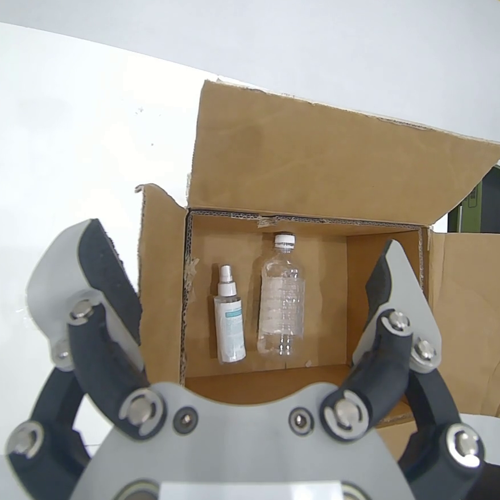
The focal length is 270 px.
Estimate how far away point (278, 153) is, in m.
0.218
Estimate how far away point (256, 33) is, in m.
1.141
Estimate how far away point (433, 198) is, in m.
0.293
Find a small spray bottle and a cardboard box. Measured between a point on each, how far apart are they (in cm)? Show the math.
Small spray bottle: pixel (228, 306), depth ≈ 38.1 cm
Cardboard box: pixel (350, 181), depth ≈ 25.5 cm
Gap in the image plane ≈ 19.6 cm
Depth gap = 38.1 - 25.5 = 12.6 cm
Total distance = √(gap in the image plane² + depth gap²) = √(19.6² + 12.6²) = 23.3 cm
